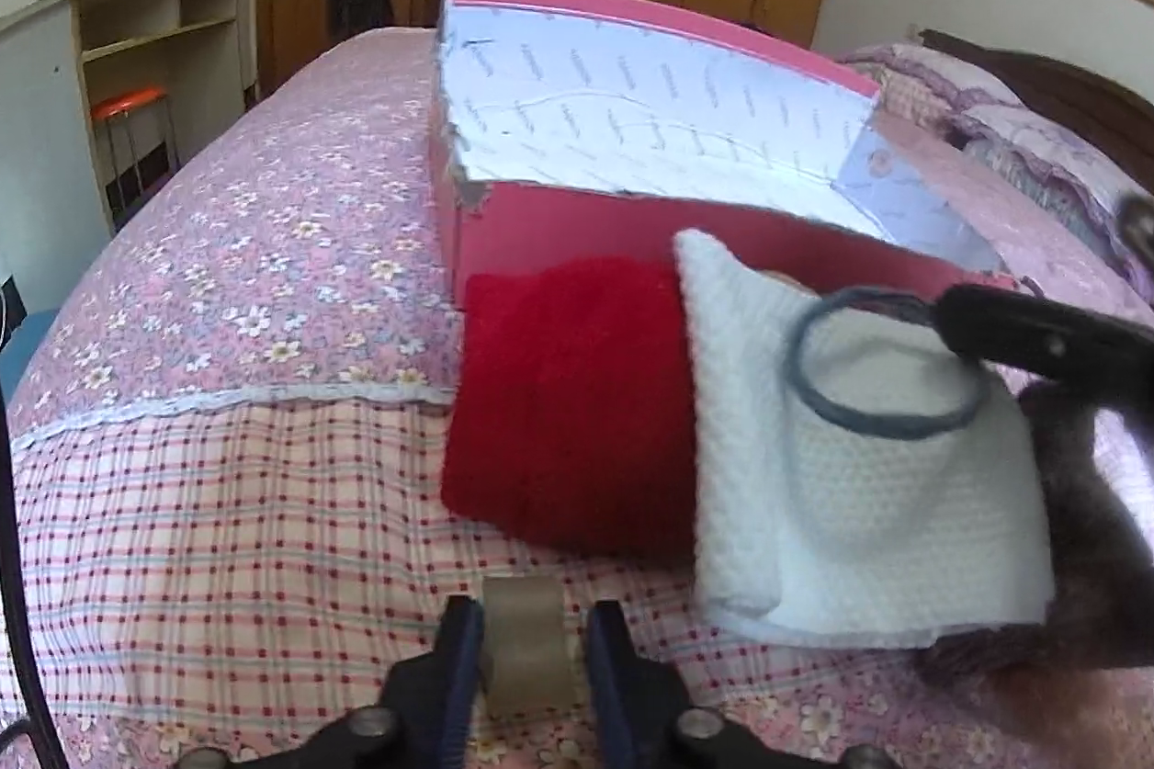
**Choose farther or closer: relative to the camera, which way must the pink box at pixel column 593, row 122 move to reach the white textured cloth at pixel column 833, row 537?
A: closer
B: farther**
A: closer

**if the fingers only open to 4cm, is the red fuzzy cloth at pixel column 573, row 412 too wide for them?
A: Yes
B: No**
A: Yes

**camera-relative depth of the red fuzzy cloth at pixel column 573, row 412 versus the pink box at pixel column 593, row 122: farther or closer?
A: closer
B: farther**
A: closer

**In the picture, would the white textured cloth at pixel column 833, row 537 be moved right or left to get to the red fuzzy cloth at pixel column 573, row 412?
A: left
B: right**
A: left

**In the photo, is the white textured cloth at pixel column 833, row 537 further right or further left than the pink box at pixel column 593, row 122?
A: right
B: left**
A: right

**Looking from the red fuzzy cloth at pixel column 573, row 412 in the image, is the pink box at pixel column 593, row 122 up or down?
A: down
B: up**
B: up

